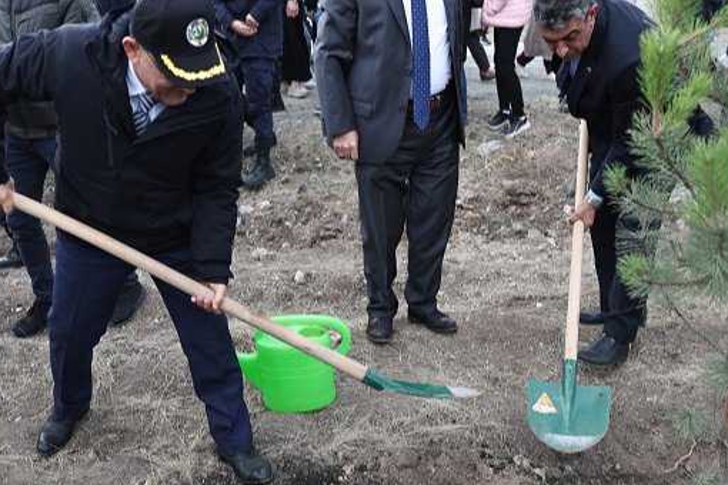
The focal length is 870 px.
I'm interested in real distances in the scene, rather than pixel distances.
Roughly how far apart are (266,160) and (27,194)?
2662mm

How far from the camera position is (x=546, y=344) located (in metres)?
4.22

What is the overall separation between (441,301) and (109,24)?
264cm

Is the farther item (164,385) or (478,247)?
(478,247)

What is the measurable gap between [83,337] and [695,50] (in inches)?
87.9

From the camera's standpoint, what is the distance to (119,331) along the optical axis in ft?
14.7

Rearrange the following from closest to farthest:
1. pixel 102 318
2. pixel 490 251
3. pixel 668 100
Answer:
pixel 668 100
pixel 102 318
pixel 490 251

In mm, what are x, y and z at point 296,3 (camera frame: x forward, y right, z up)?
(7250, -563, 1985)

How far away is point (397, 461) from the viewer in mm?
3233

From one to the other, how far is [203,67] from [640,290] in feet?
4.52

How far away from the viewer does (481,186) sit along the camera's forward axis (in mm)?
6479

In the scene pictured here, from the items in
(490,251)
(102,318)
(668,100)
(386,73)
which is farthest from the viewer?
(490,251)

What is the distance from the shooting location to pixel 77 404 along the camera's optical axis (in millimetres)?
3417

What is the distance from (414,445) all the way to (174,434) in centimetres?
98

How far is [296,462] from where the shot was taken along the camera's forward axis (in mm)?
3261

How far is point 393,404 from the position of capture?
12.0 feet

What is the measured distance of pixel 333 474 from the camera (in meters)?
3.20

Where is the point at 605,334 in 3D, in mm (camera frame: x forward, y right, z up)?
(4008, 1121, -427)

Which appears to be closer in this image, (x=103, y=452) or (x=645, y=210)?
(x=645, y=210)

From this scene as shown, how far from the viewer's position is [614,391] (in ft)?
12.4

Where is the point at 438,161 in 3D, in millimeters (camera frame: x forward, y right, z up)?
(4082, 352, 378)

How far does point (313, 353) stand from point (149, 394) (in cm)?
107

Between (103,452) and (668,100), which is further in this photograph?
(103,452)
